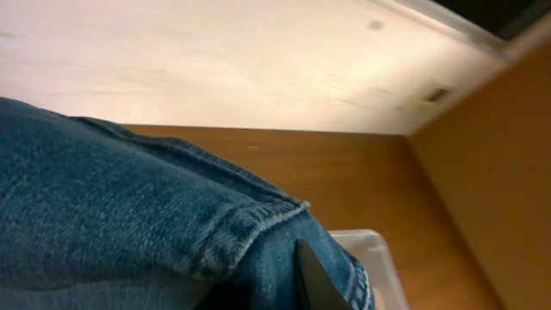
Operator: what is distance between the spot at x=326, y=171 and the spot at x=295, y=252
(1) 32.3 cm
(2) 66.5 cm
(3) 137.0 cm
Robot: 2
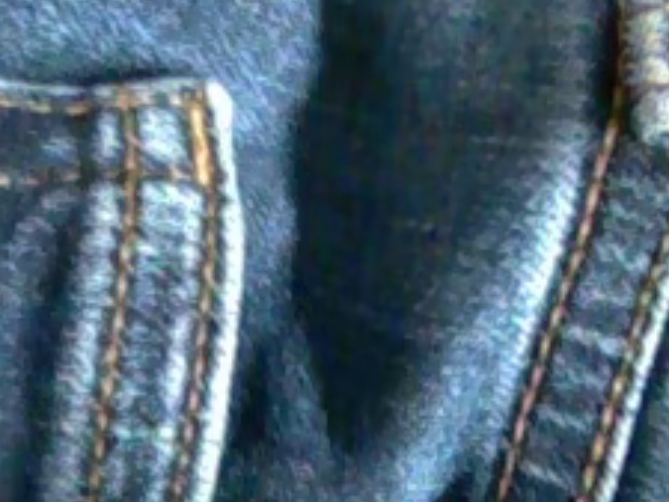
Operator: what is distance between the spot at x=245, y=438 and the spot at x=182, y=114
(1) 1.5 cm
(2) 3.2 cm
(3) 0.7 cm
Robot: 2
